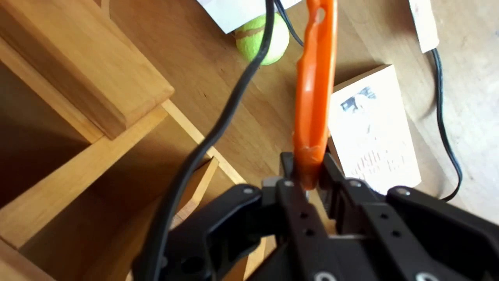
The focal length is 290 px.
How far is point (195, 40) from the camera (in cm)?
39.0
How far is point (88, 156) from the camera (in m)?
0.17
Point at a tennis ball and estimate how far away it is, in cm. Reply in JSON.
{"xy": [250, 31], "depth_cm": 31.6}
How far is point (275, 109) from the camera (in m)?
0.42
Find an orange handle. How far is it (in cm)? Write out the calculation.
Pixel: (317, 61)
Opposite edges: (296, 92), (329, 95)
Size in pixels = sqrt((329 - 296)^2 + (95 - 92)^2) = 33 px
True size: about 1.5 cm
Depth = focal length * true size / size in pixels = 290 * 1.5 / 33 = 13.2 cm
